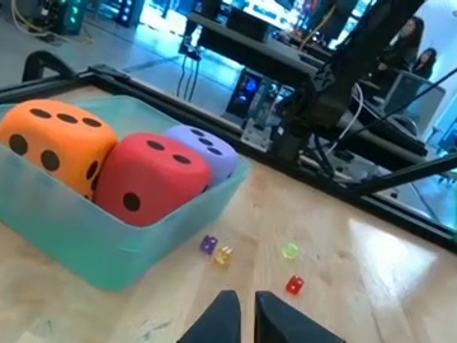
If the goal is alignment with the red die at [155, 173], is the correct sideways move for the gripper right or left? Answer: left
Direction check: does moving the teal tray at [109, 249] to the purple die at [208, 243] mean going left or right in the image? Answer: right
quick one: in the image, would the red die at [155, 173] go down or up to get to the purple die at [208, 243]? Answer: down
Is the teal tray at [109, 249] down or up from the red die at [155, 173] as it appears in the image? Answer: down
